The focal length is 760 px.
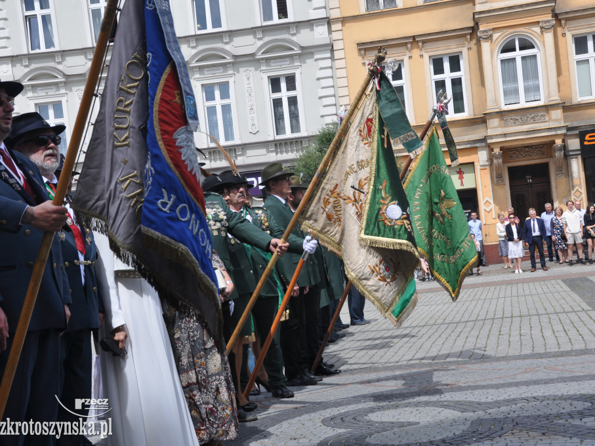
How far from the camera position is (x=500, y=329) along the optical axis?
34.1 ft

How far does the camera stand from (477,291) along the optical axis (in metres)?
17.2

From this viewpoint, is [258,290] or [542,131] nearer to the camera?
[258,290]

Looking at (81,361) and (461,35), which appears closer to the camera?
(81,361)

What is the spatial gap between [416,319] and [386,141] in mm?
6908

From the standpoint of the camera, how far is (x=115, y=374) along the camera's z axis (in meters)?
4.44

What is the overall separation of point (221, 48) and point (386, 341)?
61.5 feet

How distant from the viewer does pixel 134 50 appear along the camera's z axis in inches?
166

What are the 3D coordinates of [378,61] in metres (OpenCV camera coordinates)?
(0.73, -1.46, 6.89)

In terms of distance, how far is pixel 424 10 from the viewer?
89.7 feet

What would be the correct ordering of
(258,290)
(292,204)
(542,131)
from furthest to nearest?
(542,131), (292,204), (258,290)

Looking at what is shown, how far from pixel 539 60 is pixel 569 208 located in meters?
6.64

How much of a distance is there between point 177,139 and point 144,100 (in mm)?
284

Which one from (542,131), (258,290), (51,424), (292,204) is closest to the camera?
(51,424)

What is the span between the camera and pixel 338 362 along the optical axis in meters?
9.43

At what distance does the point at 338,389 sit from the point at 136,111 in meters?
4.02

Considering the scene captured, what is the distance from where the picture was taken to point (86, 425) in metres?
4.73

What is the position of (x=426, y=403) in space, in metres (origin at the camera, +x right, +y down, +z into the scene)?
(1.01, 1.42, 5.96)

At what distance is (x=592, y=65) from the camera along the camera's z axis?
26.8m

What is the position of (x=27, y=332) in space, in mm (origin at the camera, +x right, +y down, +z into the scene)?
(-1276, 517, 3611)

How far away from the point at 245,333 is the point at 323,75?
21.8m

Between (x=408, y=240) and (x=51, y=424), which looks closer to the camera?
(x=51, y=424)

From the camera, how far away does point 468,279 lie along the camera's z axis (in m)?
21.3
